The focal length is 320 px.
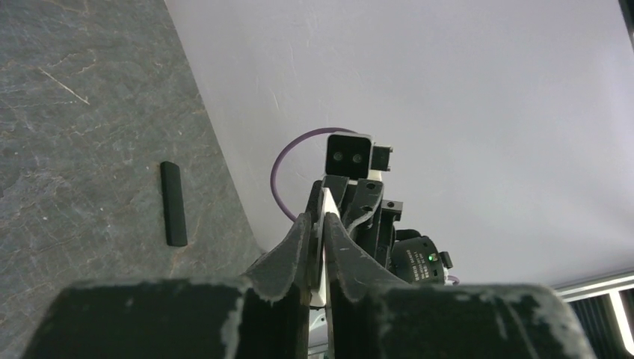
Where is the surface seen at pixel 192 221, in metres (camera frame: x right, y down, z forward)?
(-0.241, 0.076, 0.598)

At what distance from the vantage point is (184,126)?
675 millimetres

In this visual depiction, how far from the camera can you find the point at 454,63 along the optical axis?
2.372 ft

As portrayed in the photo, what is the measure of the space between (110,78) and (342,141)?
0.437m

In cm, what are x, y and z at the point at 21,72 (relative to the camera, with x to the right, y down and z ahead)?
(-35.7, -12.8, 38.0)

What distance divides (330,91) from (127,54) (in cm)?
42.2

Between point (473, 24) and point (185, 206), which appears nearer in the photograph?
point (185, 206)

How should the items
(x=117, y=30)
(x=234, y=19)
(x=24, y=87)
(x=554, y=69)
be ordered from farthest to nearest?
(x=234, y=19) > (x=554, y=69) > (x=117, y=30) > (x=24, y=87)

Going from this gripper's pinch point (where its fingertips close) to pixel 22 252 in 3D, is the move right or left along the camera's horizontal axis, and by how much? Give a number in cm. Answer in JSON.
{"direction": "left", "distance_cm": 30.0}

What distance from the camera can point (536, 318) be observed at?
0.033 m

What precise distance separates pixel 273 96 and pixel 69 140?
46.9cm

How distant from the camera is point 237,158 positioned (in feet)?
2.745

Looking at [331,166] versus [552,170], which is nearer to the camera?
[331,166]

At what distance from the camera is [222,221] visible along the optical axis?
2.285 feet

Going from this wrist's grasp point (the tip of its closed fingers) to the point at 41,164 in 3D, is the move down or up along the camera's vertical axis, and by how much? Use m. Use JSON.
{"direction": "up", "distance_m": 0.037}

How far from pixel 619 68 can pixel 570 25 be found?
135 millimetres

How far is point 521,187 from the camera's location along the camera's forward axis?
736mm

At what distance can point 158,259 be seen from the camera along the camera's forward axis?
49.0 cm

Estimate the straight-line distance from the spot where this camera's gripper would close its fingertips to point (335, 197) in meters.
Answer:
0.101

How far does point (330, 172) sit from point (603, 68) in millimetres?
725

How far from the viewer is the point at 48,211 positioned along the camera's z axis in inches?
14.06

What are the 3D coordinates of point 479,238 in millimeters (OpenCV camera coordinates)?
(376, 138, 769)

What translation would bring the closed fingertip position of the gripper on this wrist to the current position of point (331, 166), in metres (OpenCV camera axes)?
(0.011, -0.032, 0.160)

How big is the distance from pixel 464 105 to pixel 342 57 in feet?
0.991

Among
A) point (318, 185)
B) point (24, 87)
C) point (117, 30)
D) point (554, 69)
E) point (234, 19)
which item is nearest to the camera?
point (318, 185)

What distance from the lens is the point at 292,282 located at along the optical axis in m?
0.075
